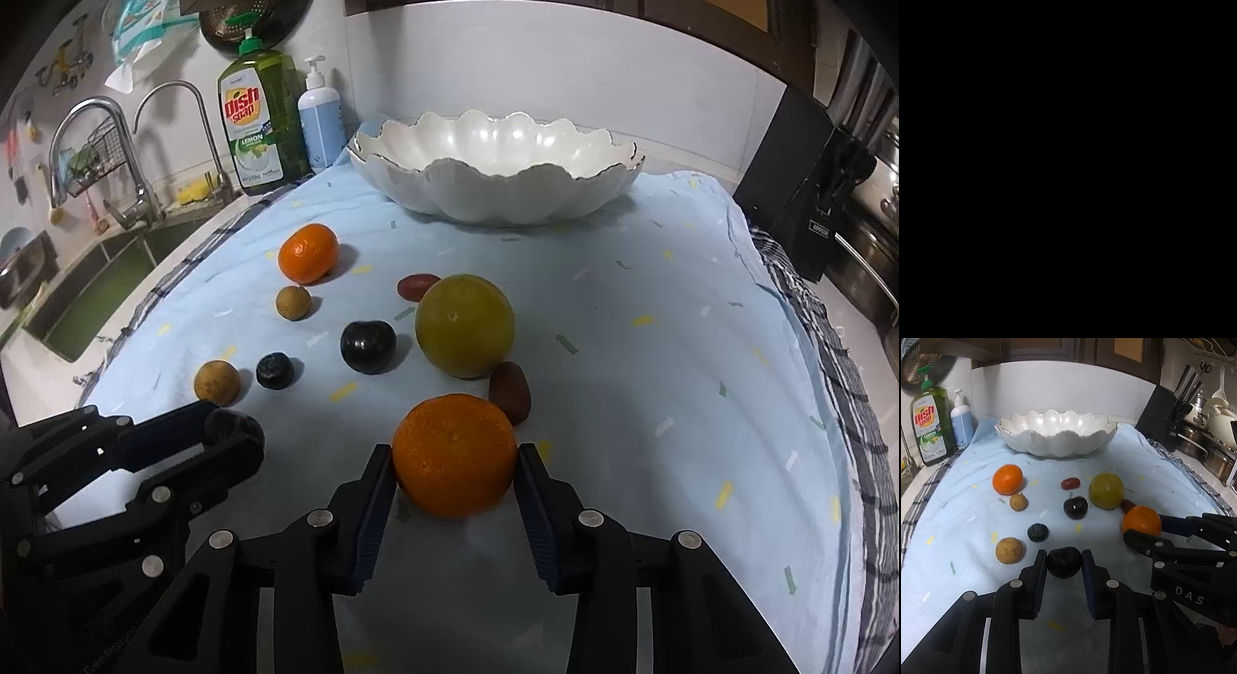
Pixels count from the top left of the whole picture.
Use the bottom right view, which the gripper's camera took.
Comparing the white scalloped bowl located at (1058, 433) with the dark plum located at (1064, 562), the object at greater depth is the white scalloped bowl.
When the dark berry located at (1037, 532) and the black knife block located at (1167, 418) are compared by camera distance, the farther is the black knife block.
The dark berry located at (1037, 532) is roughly 23 mm across.
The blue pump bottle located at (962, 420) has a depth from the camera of 304 mm.
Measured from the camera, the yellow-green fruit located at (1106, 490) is 183 mm away.
